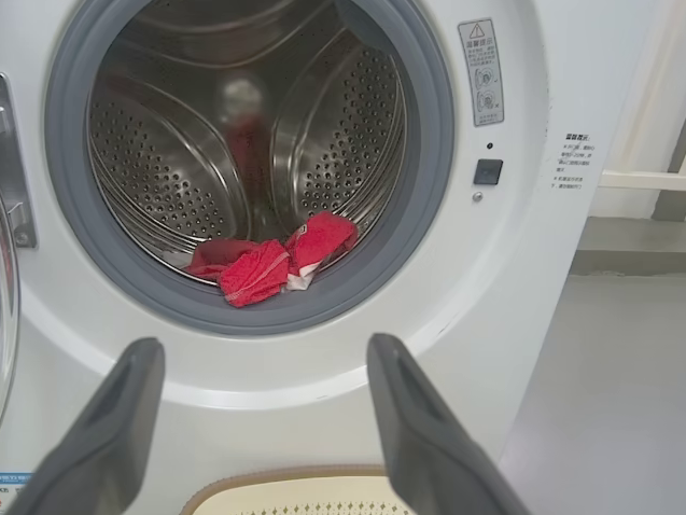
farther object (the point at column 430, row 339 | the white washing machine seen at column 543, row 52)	the point at column 430, row 339
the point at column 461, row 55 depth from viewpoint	42.6cm
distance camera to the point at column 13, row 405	46.1cm
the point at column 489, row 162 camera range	47.2cm
